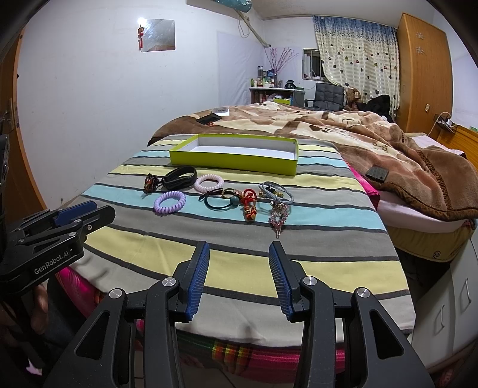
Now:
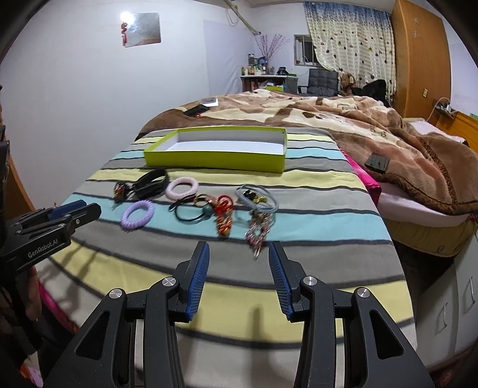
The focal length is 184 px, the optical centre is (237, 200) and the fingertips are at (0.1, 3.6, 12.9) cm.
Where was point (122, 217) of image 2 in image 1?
[155, 204]
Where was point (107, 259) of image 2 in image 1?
[142, 238]
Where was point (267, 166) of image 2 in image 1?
[281, 170]
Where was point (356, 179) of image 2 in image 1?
[357, 184]
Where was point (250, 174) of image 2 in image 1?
[267, 175]
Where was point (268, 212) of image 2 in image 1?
[286, 203]
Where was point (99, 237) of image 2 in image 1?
[131, 220]
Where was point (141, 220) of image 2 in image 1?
[174, 206]
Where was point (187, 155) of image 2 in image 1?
[211, 156]
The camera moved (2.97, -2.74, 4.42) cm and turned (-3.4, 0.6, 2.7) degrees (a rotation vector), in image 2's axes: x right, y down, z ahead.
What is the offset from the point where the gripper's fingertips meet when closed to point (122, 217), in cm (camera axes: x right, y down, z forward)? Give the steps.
Same point in image 1: (155, 204)
Lens distortion: too large to triangulate
Depth by eye ≈ 21.7 cm
Right of the camera ≈ -15.8 cm
Down from the camera ≈ 2.3 cm
From the fingertips = (right, down, depth) - fingertips = (-15.8, 2.3, 21.7) - (0.1, 3.6, 12.9) = (-15.9, -1.3, 8.8) cm
Between the fingers? no
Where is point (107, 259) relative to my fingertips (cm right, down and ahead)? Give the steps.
Same point in image 1: (142, 238)
Lens distortion: too large to triangulate
Depth by eye ≈ 16.7 cm
Right of the camera ≈ -15.3 cm
Down from the camera ≈ 6.9 cm
From the fingertips = (right, down, depth) - fingertips = (-15.3, 6.9, 16.7) - (0.1, 3.6, 12.9) = (-15.4, 3.3, 3.8) cm
Between the fingers? no
